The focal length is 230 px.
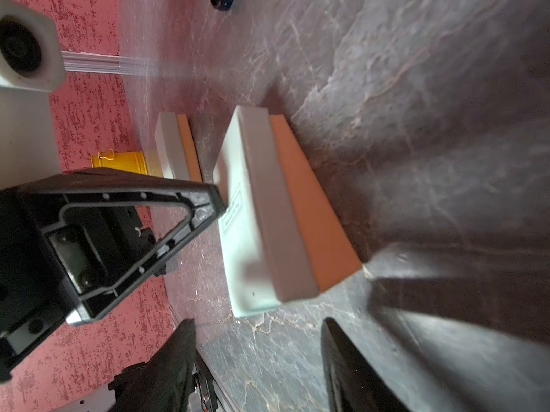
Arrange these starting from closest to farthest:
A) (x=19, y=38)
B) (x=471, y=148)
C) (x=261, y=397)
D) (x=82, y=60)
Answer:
(x=471, y=148) < (x=19, y=38) < (x=261, y=397) < (x=82, y=60)

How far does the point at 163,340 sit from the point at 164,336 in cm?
1.1

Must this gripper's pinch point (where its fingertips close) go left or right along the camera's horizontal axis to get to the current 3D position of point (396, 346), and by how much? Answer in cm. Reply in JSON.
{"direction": "right", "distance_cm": 5.4}

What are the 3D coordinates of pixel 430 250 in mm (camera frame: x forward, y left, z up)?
(78, -48, -13)

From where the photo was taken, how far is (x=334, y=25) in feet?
0.289

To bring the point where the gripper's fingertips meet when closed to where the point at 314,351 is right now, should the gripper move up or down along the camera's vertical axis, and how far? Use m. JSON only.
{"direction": "down", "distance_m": 0.029}

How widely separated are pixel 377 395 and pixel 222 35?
189 millimetres

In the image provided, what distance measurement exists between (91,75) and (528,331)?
0.940 metres

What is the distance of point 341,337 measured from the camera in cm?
8.7

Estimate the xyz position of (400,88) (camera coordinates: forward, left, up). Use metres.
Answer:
(0.075, -0.038, 0.034)

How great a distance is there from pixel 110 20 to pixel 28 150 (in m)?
0.713

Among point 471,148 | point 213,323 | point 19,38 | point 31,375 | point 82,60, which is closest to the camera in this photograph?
point 471,148

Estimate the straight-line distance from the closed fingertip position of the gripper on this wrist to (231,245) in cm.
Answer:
3.9

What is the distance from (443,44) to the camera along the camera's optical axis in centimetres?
6.5

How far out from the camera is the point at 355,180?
9.4 centimetres

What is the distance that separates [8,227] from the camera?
8.2 cm

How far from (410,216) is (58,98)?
88.1cm

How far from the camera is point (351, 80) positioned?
0.087 m

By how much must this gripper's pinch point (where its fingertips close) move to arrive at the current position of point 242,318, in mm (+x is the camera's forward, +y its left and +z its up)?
(123, 24, -51)

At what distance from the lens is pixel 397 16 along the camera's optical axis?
2.82 inches

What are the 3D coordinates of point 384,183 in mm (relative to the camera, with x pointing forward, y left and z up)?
(85, -38, 7)

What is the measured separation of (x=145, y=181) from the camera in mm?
105

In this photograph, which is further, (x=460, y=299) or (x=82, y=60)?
(x=82, y=60)

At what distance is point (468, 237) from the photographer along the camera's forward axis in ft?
0.228

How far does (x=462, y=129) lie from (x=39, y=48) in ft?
0.564

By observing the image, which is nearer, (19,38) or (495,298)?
(495,298)

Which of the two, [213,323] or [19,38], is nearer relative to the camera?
[19,38]
